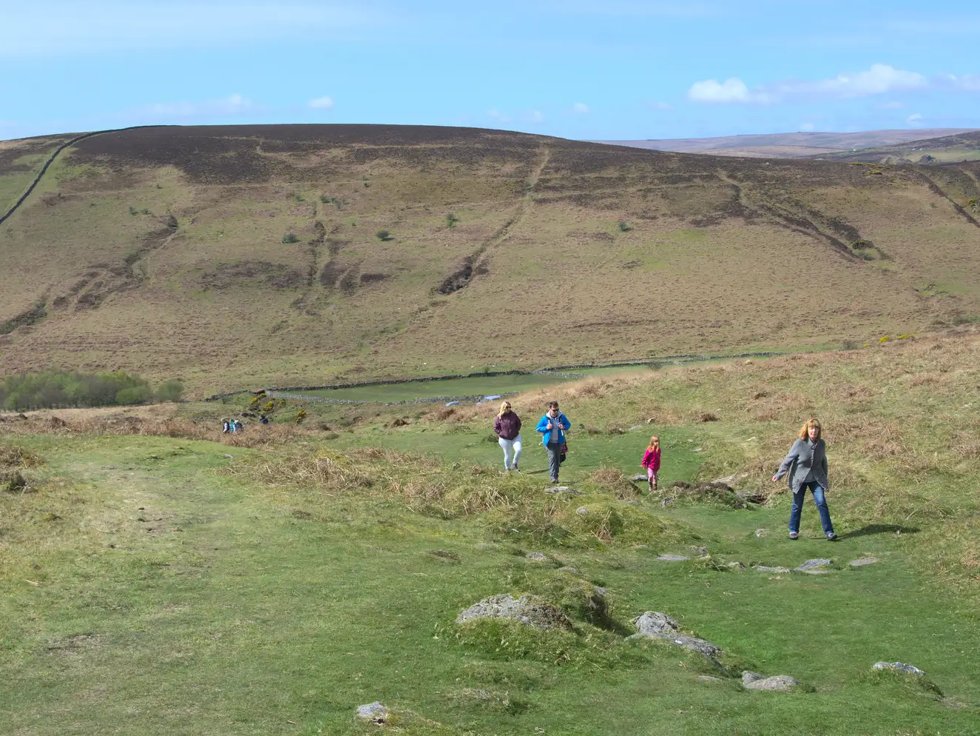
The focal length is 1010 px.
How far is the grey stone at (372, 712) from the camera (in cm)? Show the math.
Edge pixels: (357, 707), (387, 716)
Physical span ~ 28.0 cm
Span in pixels = sqrt((387 - 357)**2 + (716 - 707)**2) = 31 px
Distance from the camera = focal length * physical span / span in pixels = 1010 * 28.0 / 31 = 912.3 cm
